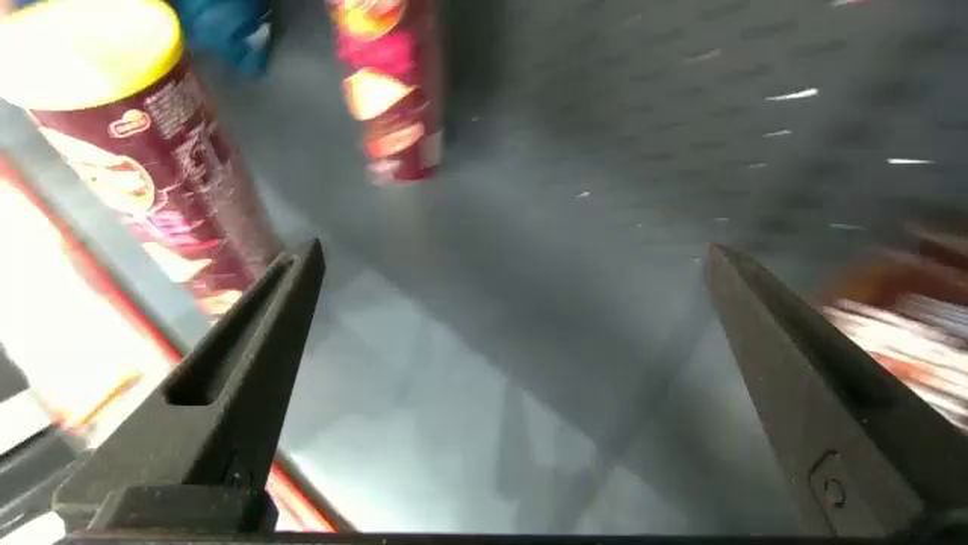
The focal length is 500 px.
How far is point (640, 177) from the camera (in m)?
0.38
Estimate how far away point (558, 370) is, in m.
0.35
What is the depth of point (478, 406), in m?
0.34
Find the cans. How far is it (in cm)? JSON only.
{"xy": [144, 137], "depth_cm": 20.3}
